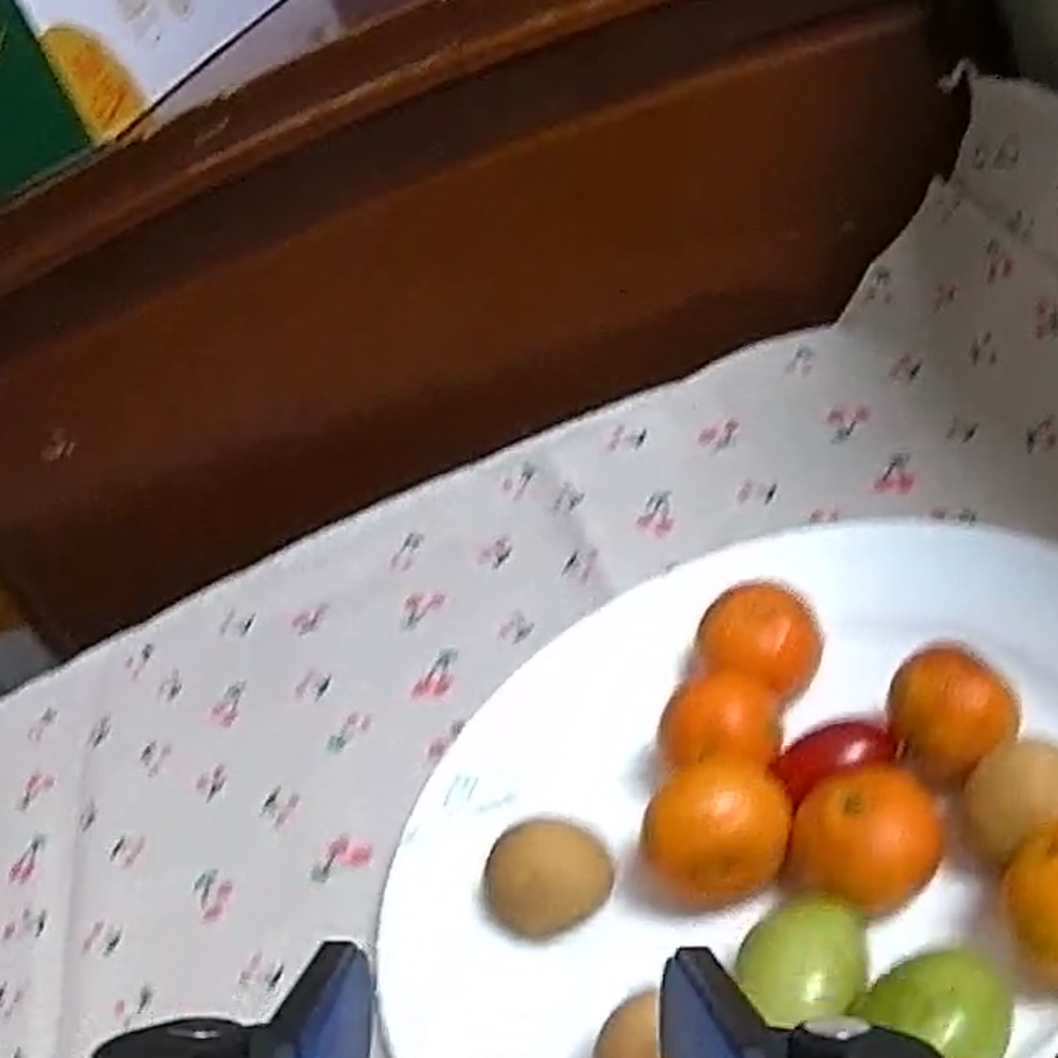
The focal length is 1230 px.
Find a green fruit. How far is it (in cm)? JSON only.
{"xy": [946, 1001], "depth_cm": 20.2}
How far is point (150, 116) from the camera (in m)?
0.39
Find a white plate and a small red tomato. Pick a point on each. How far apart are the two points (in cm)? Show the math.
White plate: at (489, 1022), depth ≈ 26.5 cm
Small red tomato: at (828, 747), depth ≈ 26.7 cm
Gap in the image plane ≈ 9.7 cm
Depth gap = 26.7 - 26.5 = 0.2 cm
Distance = √(gap in the image plane² + depth gap²) = √(9.7² + 0.2²) = 9.7 cm
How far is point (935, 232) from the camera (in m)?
0.39
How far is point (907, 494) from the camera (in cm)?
35.3
